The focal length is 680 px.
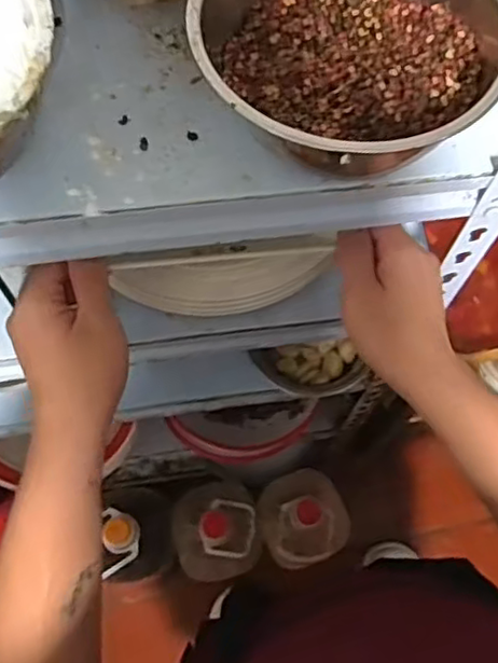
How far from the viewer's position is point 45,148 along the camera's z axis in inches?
15.80

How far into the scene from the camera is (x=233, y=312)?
1.954 feet

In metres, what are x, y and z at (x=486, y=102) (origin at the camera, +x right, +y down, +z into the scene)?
(0.119, -0.115, 0.321)

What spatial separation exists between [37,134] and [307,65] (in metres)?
0.165

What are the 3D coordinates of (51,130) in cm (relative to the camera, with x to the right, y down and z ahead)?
(-11.7, -12.2, 40.5)

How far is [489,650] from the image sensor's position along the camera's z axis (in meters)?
0.354

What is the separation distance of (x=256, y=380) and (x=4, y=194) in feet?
1.471

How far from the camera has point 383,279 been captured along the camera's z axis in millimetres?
452

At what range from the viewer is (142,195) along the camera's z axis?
0.392 m

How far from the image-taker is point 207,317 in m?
0.600

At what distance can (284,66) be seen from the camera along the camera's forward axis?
373mm

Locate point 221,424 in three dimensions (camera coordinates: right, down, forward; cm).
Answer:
(-3.6, 12.5, 99.3)

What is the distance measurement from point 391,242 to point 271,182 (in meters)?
0.116

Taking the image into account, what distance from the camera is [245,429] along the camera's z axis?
1.005 meters

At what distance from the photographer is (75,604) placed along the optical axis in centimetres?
42.9

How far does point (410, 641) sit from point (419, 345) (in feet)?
0.566

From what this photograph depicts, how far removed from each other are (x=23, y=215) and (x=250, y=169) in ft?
0.433

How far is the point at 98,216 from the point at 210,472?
3.245 ft
